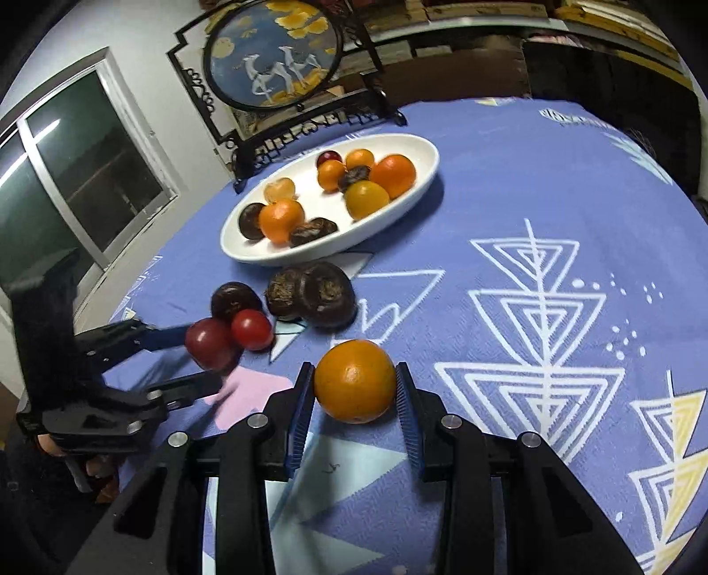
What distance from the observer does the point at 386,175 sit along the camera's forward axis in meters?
0.216

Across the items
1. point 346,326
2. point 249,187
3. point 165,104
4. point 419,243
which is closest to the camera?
point 346,326

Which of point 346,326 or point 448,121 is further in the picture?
point 448,121

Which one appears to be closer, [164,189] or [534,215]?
[534,215]

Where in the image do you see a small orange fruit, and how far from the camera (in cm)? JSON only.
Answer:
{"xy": [354, 380], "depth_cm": 10.7}

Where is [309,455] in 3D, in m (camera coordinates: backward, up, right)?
(-0.122, -0.079, -0.024)

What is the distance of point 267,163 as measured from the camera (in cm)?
55.3

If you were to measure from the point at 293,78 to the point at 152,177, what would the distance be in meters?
1.156

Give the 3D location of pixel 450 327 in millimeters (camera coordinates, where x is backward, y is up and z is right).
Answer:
(-147, -15, 53)

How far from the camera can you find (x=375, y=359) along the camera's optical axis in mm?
113

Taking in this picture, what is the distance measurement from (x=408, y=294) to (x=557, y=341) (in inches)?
3.87

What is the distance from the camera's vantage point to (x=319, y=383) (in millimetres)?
113

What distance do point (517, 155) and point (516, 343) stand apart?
256 millimetres

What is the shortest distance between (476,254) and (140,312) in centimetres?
43.7

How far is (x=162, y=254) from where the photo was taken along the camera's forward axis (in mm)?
439

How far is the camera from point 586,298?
12.0 centimetres

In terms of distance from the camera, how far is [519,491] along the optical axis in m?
0.050

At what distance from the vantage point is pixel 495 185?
0.729 feet
